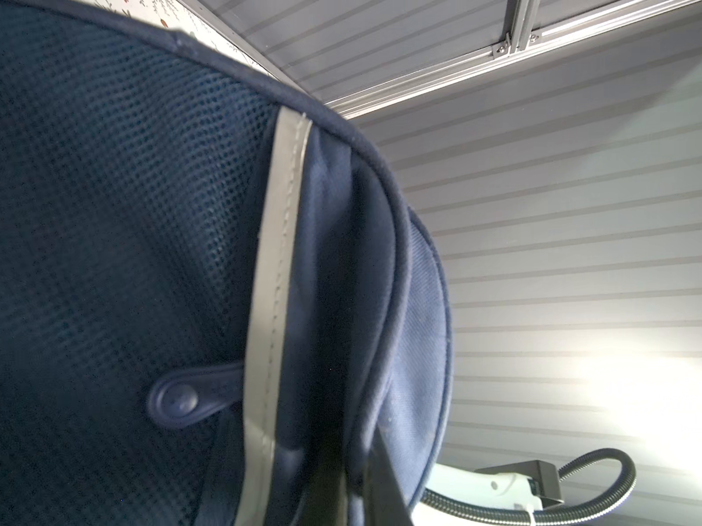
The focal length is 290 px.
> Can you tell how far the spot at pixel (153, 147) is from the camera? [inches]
2.6 inches
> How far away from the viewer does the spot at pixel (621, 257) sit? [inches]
23.0 inches
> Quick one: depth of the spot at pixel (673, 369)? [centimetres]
56.9 centimetres
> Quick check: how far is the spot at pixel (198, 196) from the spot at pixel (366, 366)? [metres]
0.056 metres
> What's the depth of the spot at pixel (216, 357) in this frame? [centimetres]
7.7 centimetres
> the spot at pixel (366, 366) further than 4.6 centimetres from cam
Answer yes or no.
yes
